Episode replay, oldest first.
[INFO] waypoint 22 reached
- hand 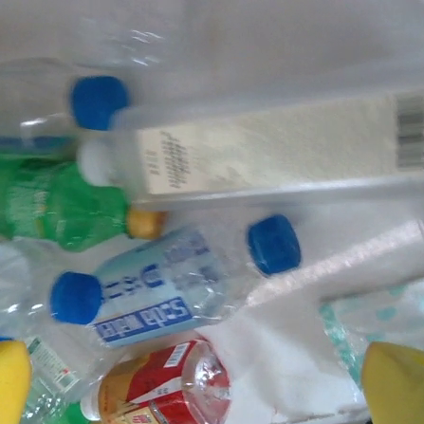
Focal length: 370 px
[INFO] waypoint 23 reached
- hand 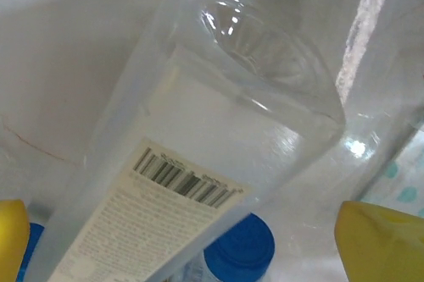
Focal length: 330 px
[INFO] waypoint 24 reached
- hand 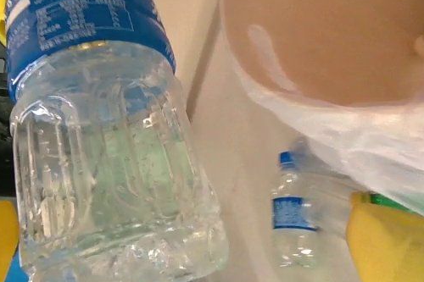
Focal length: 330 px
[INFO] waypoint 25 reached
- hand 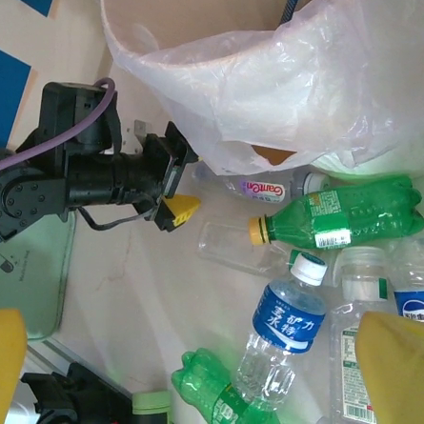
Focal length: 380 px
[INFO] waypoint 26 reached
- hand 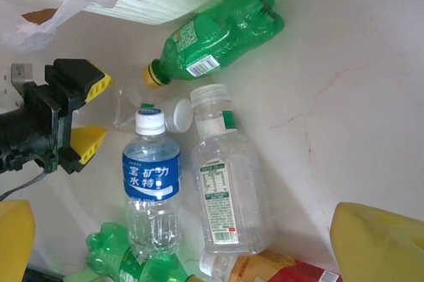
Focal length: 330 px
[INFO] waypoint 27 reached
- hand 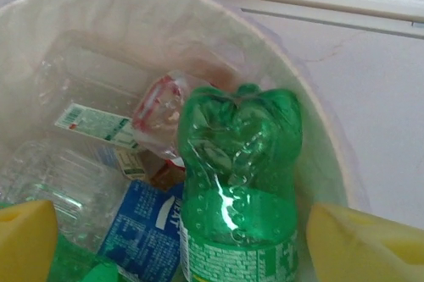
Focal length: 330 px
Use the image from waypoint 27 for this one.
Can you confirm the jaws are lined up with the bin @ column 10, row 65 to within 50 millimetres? no
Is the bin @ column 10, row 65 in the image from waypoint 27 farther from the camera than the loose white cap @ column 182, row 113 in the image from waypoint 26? no
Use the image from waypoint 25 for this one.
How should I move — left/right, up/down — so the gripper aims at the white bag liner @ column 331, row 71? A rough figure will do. right: 60 millimetres and up: 48 millimetres
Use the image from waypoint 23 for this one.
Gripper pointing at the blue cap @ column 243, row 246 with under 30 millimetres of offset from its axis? no
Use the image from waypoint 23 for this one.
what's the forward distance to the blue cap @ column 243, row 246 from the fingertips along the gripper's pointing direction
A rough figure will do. 37 millimetres
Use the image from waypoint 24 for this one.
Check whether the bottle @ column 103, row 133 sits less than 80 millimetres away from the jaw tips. yes
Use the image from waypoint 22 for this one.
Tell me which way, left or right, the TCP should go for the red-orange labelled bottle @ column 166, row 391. left
